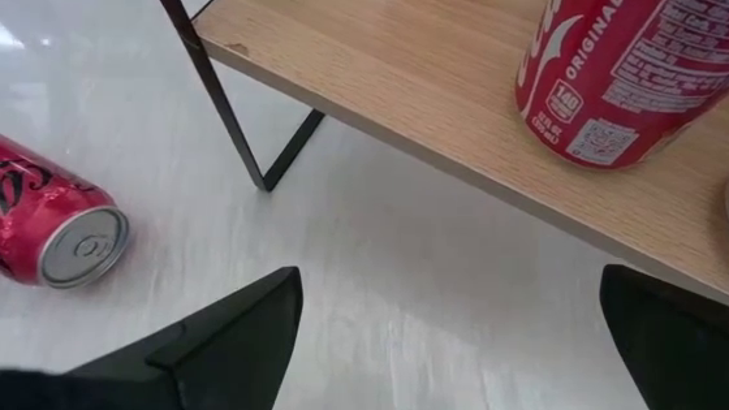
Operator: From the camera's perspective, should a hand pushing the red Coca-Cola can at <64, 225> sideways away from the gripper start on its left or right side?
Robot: right
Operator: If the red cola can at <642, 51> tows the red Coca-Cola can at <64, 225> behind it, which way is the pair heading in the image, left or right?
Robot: right
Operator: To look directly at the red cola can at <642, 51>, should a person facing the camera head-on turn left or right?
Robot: left
